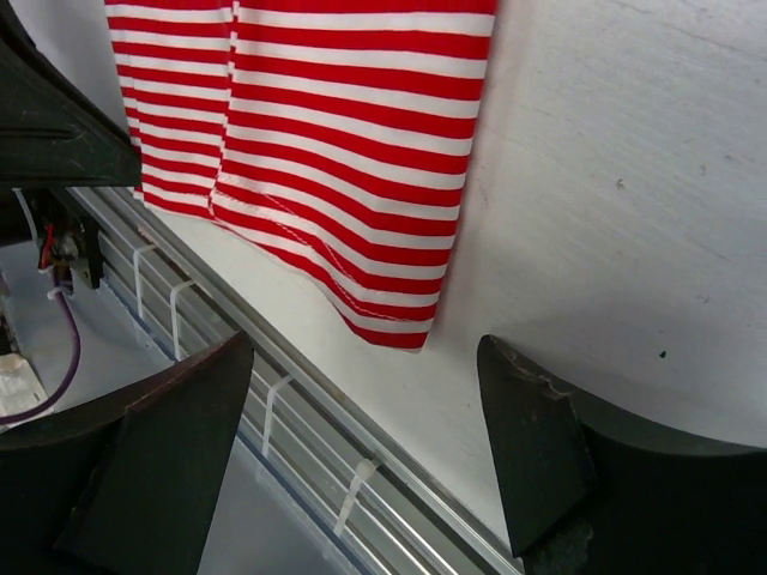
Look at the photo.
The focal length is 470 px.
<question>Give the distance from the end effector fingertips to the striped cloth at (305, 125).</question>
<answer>The fingertips are 76 mm from the striped cloth.</answer>
